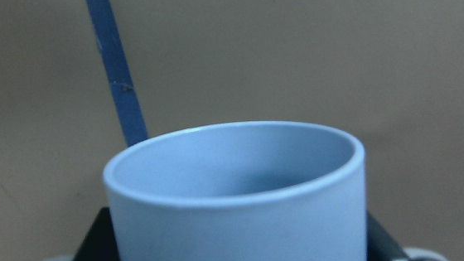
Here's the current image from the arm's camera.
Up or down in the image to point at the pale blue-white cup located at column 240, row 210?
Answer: up
